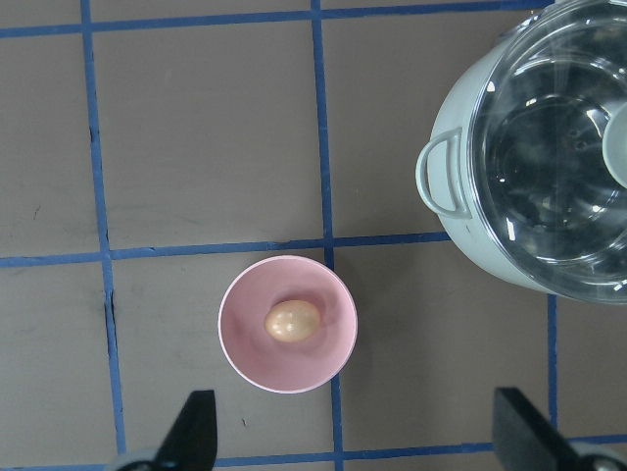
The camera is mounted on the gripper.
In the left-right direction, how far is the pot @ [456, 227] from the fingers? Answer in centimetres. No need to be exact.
right: 11 cm

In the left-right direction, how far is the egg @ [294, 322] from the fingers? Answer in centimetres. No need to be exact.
left: 4 cm

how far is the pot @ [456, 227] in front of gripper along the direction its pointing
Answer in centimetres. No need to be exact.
25 cm

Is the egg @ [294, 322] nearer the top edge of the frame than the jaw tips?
yes

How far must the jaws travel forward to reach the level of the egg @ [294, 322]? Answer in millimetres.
305 mm

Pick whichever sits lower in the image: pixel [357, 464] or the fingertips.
pixel [357, 464]

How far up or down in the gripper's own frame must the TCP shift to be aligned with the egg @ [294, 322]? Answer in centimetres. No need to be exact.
down: 6 cm

